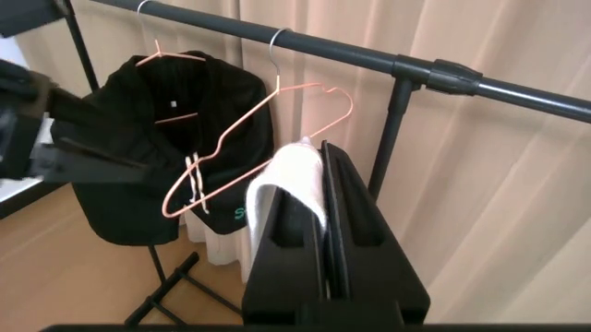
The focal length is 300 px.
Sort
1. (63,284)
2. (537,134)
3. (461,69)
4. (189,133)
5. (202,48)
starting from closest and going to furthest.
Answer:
(461,69)
(537,134)
(189,133)
(202,48)
(63,284)

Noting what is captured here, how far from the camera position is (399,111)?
0.358 metres

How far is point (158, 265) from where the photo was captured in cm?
120.8

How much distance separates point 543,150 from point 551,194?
0.102 m

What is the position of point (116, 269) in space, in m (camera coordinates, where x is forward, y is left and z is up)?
(1.386, 0.818, -0.484)

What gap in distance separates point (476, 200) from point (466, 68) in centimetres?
42.9

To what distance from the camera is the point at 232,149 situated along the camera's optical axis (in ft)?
2.356

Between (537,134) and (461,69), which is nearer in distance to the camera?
(461,69)

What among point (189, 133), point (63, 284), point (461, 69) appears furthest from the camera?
point (63, 284)

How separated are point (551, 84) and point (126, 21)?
1060mm

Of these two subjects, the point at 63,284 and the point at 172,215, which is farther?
the point at 63,284

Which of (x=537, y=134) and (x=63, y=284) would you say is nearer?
(x=537, y=134)

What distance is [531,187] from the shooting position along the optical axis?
573 mm

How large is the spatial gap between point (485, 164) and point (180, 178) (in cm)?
63.2

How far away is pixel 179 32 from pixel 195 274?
3.487 ft

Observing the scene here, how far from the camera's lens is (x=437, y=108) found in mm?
601

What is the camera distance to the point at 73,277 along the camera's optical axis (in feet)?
4.399

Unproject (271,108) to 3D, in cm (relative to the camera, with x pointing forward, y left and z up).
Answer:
(78.1, 5.3, 15.1)

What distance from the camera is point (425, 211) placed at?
76.2cm

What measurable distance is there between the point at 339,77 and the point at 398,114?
323 mm

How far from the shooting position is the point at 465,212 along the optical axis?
662 millimetres

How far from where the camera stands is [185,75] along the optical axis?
0.613 metres

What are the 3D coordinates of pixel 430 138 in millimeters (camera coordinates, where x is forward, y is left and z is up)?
(649, -302, 60)
